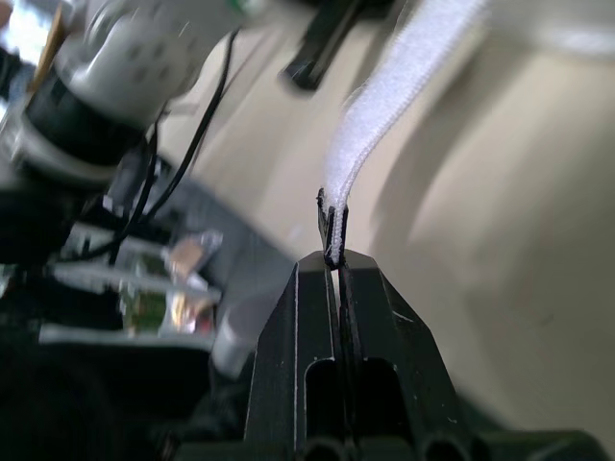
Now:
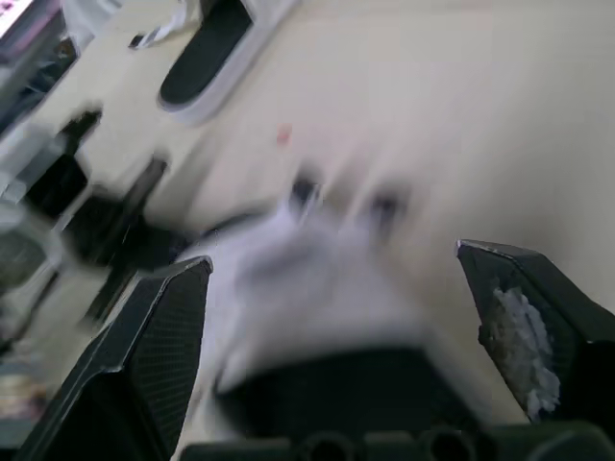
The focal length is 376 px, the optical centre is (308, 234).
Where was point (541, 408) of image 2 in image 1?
on the gripper
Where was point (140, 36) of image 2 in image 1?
out of view
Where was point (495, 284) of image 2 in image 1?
on the gripper
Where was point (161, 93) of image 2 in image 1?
out of view
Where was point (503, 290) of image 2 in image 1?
on the gripper
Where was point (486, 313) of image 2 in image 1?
on the gripper
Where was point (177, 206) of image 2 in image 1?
out of view
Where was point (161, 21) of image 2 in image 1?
out of view
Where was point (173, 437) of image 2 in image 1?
on the gripper
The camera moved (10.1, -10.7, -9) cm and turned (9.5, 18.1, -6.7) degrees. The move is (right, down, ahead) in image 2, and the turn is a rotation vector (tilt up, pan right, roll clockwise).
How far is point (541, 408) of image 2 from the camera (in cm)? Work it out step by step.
Match in image 1: it moves with the camera, so can't triangulate
Depth by eye: about 6.8 cm
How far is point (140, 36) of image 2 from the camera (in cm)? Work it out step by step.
Match in image 1: out of view, so can't triangulate
Depth by eye: about 54.5 cm
